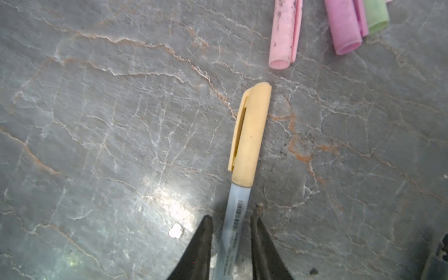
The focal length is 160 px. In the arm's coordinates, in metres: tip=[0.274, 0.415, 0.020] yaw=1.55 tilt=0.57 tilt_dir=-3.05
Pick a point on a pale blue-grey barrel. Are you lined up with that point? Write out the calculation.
Pale blue-grey barrel: at (238, 206)
Going straight down, the gripper lands at: (228, 224)
Offset right in the image ~ 0.006 m
Offset up in the image ~ 0.011 m
Image right, in the arm's axes = (cos(yaw), sin(yaw)) = (cos(1.55), sin(1.55)) = (0.021, 1.000)
Image up, in the arm's axes = (-sin(yaw), cos(yaw)) = (-1.000, 0.021)
Move = offset right * image right + offset up * image up = 0.006 * (0.021, 1.000) + 0.011 * (-1.000, 0.021) = (-0.011, 0.006) m
New position = tip + move = (0.274, 0.415) + (-0.011, 0.006) = (0.263, 0.421) m
Length of the move = sqrt((-0.011)**2 + 0.006**2) = 0.013 m
Lined up (within 0.02 m)? 0.013 < 0.02, so yes
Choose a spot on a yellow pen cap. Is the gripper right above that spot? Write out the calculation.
Yellow pen cap: at (250, 131)
Going straight down, the gripper lands at: (228, 224)
Offset right in the image ~ 0.013 m
Offset up in the image ~ 0.053 m
Image right, in the arm's axes = (cos(yaw), sin(yaw)) = (cos(1.55), sin(1.55)) = (0.021, 1.000)
Image up, in the arm's axes = (-sin(yaw), cos(yaw)) = (-1.000, 0.021)
Move = offset right * image right + offset up * image up = 0.013 * (0.021, 1.000) + 0.053 * (-1.000, 0.021) = (-0.053, 0.014) m
New position = tip + move = (0.274, 0.415) + (-0.053, 0.014) = (0.221, 0.429) m
Length of the move = sqrt((-0.053)**2 + 0.014**2) = 0.055 m
Lined up (within 0.02 m)? 0.055 >= 0.02, so no
